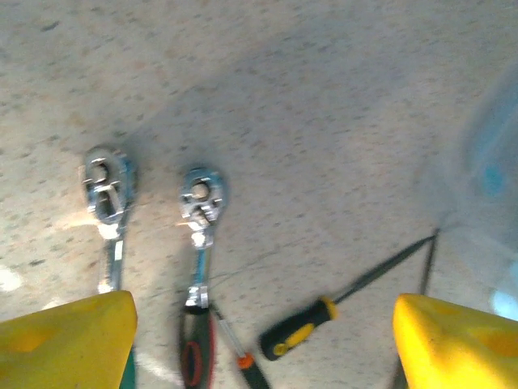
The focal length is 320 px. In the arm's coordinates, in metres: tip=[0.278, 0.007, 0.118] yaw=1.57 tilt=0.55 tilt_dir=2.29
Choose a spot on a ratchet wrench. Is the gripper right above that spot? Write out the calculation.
Ratchet wrench: pixel (201, 198)
Where the gripper would land: (193, 236)
Error right in the picture ≈ 0.003 m
Error up in the picture ≈ 0.022 m
Picture right, in the arm's axes = (cos(yaw), sin(yaw)) = (cos(1.57), sin(1.57)) = (0.001, 1.000)
Picture up, in the arm's axes = (-sin(yaw), cos(yaw)) = (-1.000, 0.001)
Move = error right × picture right + error up × picture up = 0.003 × (0.001, 1.000) + 0.022 × (-1.000, 0.001) = (-0.022, 0.003) m
Target = tip + move = (0.278, 0.007) + (-0.022, 0.003) = (0.256, 0.010) m
Length of the move = √((-0.022)² + 0.003²) = 0.022 m
Lined up (within 0.02 m)? 0.022 ≥ 0.02, so no
